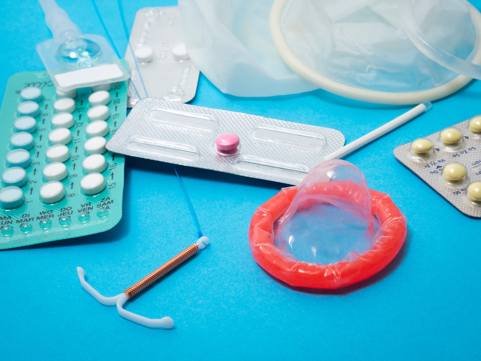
Quick one: depth of the white label sticker seen at (89, 75)?
[A] 5 in
[B] 10 in
B

Camera distance of the copper iud device seen at (143, 286)?
[A] 5 in
[B] 8 in
B

What's the z-distance of the silver blister pack seen at (203, 134) from the camera?
[A] 9 in
[B] 5 in
A

camera to the spot at pixel (352, 179) distance pls
[A] 39 in
[B] 14 in
[C] 8 in
[D] 23 in
C

What's the depth to the spot at pixel (241, 199)?
[A] 9 in
[B] 5 in
A

Can you estimate how far the copper iud device seen at (143, 286) is from the spot at pixel (158, 4)?
[A] 1 in
[B] 6 in
[C] 2 in
[D] 3 in
B

hey which is further back, the spot at pixel (353, 234) or the spot at pixel (158, 4)
[A] the spot at pixel (353, 234)
[B] the spot at pixel (158, 4)
B

